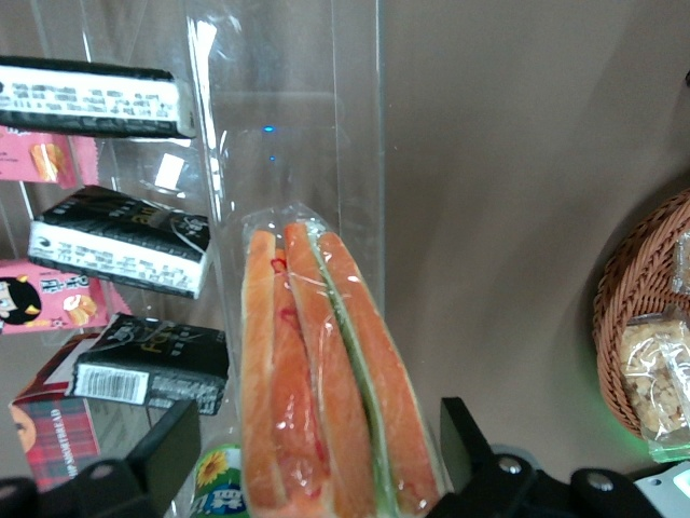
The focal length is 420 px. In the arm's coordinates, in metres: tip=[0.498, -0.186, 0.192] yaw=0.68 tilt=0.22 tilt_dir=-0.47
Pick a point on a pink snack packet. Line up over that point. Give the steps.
Pink snack packet: at (41, 299)
Where the gripper would land: (315, 245)
Offset right in the image ≈ -0.179 m
Offset up in the image ≈ -0.005 m
Image right, in the arm's axes = (cos(yaw), sin(yaw)) = (cos(0.68), sin(0.68)) = (0.778, 0.629)
Image up, in the arm's axes = (-sin(yaw), cos(yaw)) = (-0.629, 0.778)
Move = offset right × image right + offset up × image up = -0.179 × (0.778, 0.629) + (-0.005) × (-0.629, 0.778) = (-0.136, -0.116) m
Goal = tip + move = (0.498, -0.186) + (-0.136, -0.116) = (0.362, -0.302) m
Distance to move = √((-0.136)² + (-0.116)²) = 0.179 m
Already lined up (within 0.02 m)? 0.179 ≥ 0.02, so no
